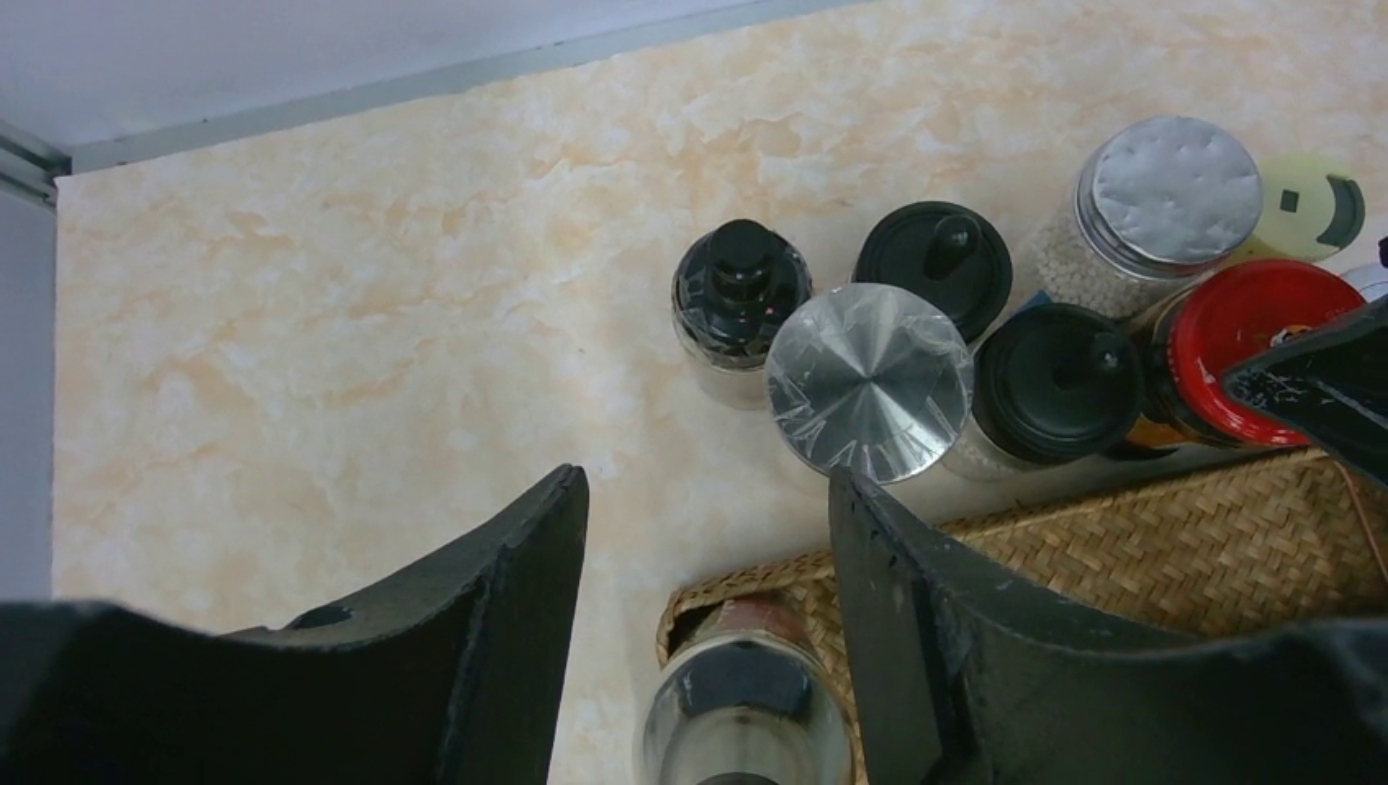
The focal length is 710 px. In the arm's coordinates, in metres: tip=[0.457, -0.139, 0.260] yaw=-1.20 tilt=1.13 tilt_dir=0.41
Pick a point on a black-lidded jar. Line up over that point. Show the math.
Black-lidded jar: at (739, 290)
Going straight down, the gripper lands at: (742, 543)
Offset right in the picture ≈ 0.004 m
Offset up in the picture ≈ 0.088 m
Picture right, in the arm's axes = (cos(yaw), sin(yaw)) = (cos(-1.20), sin(-1.20)) = (0.362, -0.932)
Picture up, in the arm's axes = (-sin(yaw), cos(yaw)) = (0.932, 0.362)
Move = offset right × picture right + offset up × picture up = 0.004 × (0.362, -0.932) + 0.088 × (0.932, 0.362) = (0.083, 0.028) m
New position = tip + move = (0.457, -0.139) + (0.083, 0.028) = (0.540, -0.111) m
Distance to move = √(0.083² + 0.028²) = 0.088 m
Lined up to begin with (within 0.02 m)? 0.088 ≥ 0.02, so no
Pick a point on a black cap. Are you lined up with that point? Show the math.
Black cap: at (937, 254)
Going straight down, the gripper lands at: (742, 543)
Offset right in the picture ≈ 0.078 m
Offset up in the picture ≈ 0.098 m
Picture right, in the arm's axes = (cos(yaw), sin(yaw)) = (cos(-1.20), sin(-1.20)) = (0.362, -0.932)
Picture up, in the arm's axes = (-sin(yaw), cos(yaw)) = (0.932, 0.362)
Move = offset right × picture right + offset up × picture up = 0.078 × (0.362, -0.932) + 0.098 × (0.932, 0.362) = (0.120, -0.037) m
New position = tip + move = (0.457, -0.139) + (0.120, -0.037) = (0.577, -0.176) m
Distance to move = √(0.120² + (-0.037)²) = 0.126 m
Lined up (within 0.02 m)? 0.126 ≥ 0.02, so no
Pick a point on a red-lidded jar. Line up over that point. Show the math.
Red-lidded jar: at (1269, 298)
Going straight down, the gripper lands at: (742, 543)
Offset right in the picture ≈ 0.190 m
Offset up in the picture ≈ 0.075 m
Picture right, in the arm's axes = (cos(yaw), sin(yaw)) = (cos(-1.20), sin(-1.20)) = (0.362, -0.932)
Picture up, in the arm's axes = (-sin(yaw), cos(yaw)) = (0.932, 0.362)
Move = offset right × picture right + offset up × picture up = 0.190 × (0.362, -0.932) + 0.075 × (0.932, 0.362) = (0.139, -0.150) m
New position = tip + move = (0.457, -0.139) + (0.139, -0.150) = (0.596, -0.289) m
Distance to move = √(0.139² + (-0.150)²) = 0.205 m
Lined up to begin with (within 0.02 m)? 0.205 ≥ 0.02, so no
